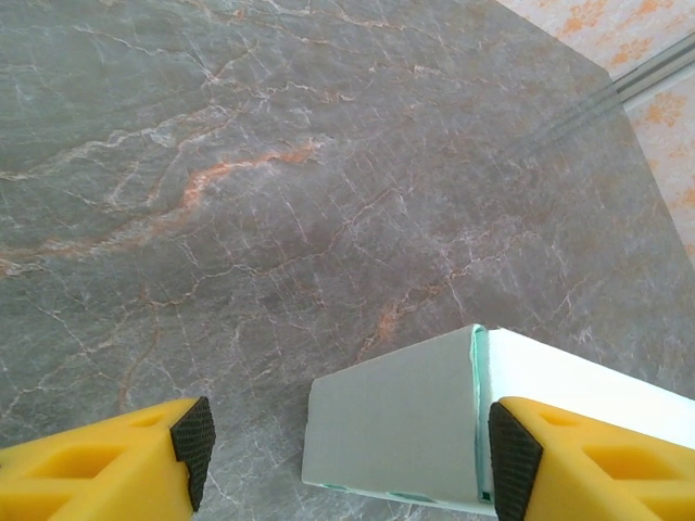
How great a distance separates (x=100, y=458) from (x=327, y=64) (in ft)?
0.820

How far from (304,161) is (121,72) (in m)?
0.092

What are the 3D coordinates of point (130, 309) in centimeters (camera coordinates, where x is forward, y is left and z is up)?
(15.4, 7.6, -1.8)

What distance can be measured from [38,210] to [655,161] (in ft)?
2.578

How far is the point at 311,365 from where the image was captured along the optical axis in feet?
0.619

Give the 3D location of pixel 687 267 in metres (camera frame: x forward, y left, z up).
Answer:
(0.549, -0.449, -0.008)

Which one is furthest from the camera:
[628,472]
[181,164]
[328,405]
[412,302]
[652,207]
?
[652,207]

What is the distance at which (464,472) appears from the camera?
0.317 feet

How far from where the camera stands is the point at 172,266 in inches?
6.60

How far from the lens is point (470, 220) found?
0.977 feet

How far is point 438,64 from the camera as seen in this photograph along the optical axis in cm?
34.5

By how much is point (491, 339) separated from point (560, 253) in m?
0.294

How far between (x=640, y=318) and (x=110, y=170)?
18.07 inches

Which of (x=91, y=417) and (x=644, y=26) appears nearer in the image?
(x=91, y=417)

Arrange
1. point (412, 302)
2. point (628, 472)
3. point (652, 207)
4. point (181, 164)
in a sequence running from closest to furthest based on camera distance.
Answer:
point (628, 472) < point (181, 164) < point (412, 302) < point (652, 207)

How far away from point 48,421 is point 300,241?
0.394 feet

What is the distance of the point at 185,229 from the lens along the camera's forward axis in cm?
17.6

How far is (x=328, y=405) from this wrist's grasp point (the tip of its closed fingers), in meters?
0.073

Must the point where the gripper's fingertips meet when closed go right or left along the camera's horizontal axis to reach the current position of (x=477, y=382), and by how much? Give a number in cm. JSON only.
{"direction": "right", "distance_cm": 3.1}

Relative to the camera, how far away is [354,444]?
14.0cm

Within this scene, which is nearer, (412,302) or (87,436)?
(87,436)

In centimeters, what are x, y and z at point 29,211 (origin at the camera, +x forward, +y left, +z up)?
(14.6, 10.8, 1.7)

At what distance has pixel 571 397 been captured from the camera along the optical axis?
4.49 inches

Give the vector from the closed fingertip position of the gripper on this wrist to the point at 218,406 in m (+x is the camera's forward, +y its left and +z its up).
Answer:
(0.067, 0.048, -0.020)

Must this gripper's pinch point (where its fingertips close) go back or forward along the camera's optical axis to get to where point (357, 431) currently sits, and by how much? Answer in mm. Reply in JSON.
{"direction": "forward", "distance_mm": 46}

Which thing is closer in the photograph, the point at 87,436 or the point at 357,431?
the point at 87,436

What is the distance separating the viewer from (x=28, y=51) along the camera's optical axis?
0.163 meters
